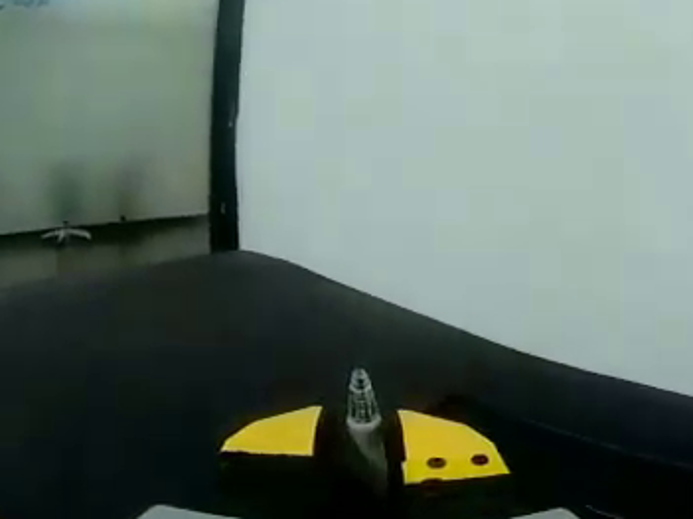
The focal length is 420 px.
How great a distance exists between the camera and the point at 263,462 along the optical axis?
82 millimetres

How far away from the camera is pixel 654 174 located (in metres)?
0.300

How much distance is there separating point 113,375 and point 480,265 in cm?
41.0

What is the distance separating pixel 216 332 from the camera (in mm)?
465

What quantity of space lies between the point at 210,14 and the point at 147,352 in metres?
0.693

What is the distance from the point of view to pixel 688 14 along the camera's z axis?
231 millimetres

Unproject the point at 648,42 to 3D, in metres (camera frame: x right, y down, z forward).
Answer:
(0.278, -0.194, 0.270)

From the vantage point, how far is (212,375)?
1.214 feet

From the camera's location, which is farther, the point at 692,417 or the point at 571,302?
the point at 571,302

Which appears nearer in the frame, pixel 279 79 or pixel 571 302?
pixel 571 302

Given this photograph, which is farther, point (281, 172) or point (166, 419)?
point (281, 172)

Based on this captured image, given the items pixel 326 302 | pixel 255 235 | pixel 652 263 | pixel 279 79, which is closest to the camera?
pixel 652 263

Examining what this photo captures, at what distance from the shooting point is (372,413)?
0.113m

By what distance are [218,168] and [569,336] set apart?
71.3cm

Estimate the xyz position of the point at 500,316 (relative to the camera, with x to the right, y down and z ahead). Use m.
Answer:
(0.177, 0.069, 0.457)

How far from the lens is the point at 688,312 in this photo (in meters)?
0.293

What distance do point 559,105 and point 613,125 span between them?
6.0cm

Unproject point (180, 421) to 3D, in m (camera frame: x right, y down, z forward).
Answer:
(-0.132, 0.131, 0.297)

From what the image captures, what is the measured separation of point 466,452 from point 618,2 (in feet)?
1.364

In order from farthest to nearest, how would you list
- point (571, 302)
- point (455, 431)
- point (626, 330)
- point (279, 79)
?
point (279, 79) > point (571, 302) > point (626, 330) > point (455, 431)

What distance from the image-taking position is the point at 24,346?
1.194 feet

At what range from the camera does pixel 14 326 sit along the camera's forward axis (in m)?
0.402

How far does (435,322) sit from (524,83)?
30.2 cm
